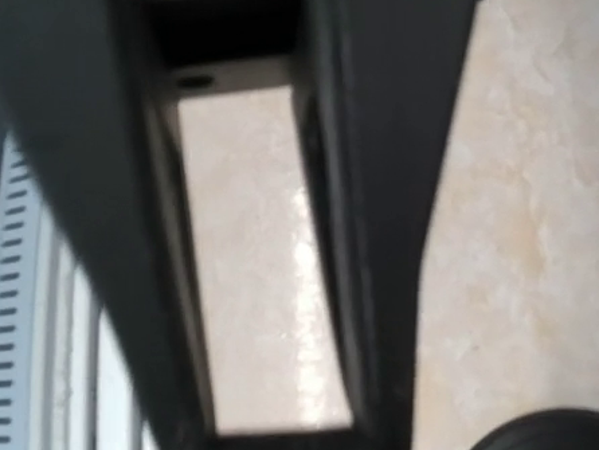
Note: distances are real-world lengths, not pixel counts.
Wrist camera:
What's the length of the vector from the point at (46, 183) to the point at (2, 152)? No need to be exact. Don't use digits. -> forty centimetres
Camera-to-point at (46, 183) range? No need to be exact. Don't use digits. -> eight centimetres
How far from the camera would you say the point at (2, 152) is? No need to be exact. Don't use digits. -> forty-four centimetres
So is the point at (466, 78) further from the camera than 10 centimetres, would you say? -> yes
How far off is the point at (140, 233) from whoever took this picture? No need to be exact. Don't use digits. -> eight centimetres
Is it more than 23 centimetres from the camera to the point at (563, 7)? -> yes
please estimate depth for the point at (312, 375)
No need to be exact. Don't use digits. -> thirty-two centimetres
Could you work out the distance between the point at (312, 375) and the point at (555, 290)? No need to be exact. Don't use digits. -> twelve centimetres
